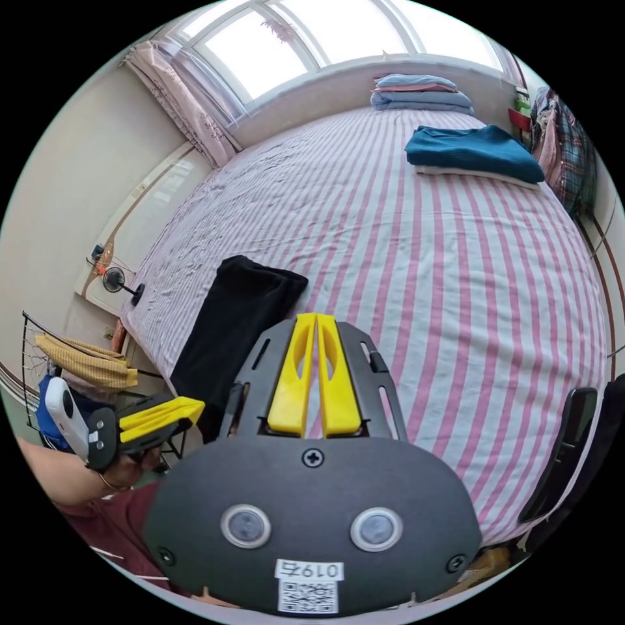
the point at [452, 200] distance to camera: 0.317 metres.
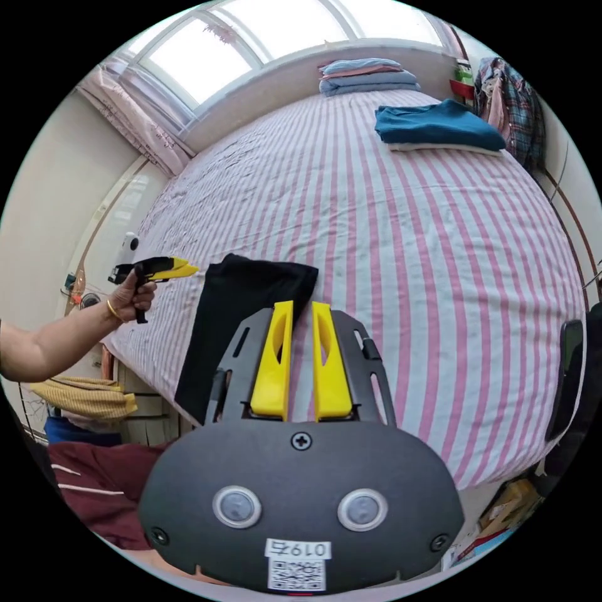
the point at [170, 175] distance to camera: 1.751 metres.
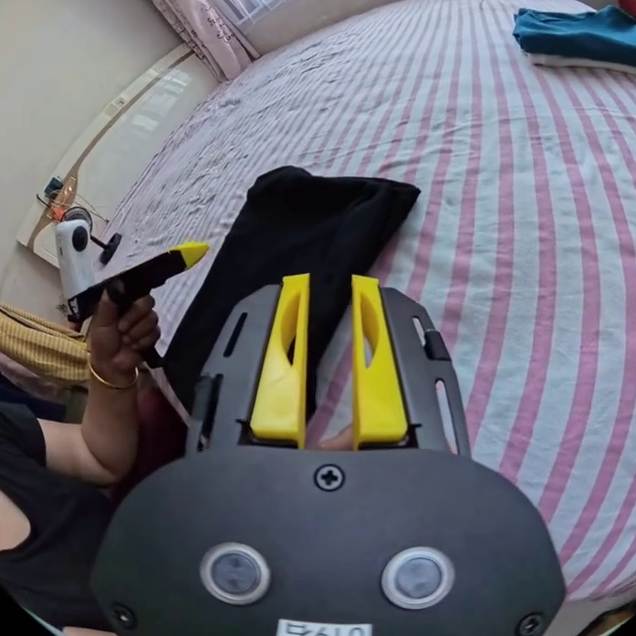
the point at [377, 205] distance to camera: 0.296 metres.
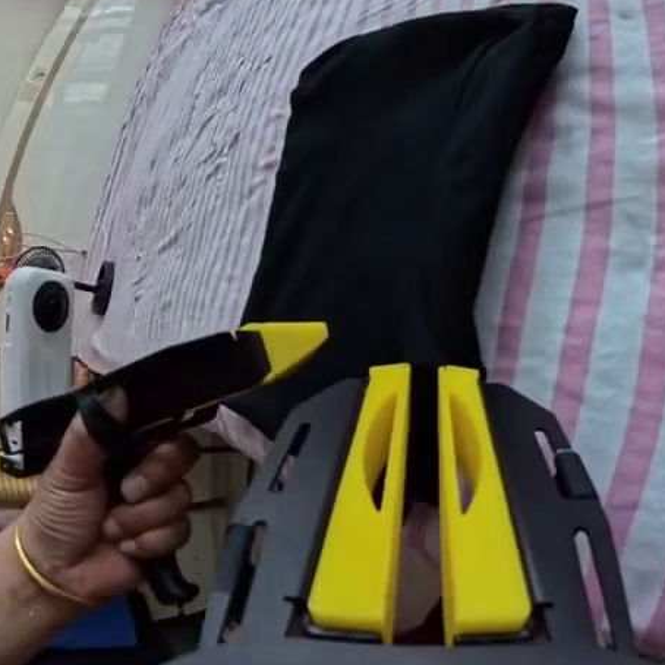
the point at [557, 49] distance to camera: 0.243 metres.
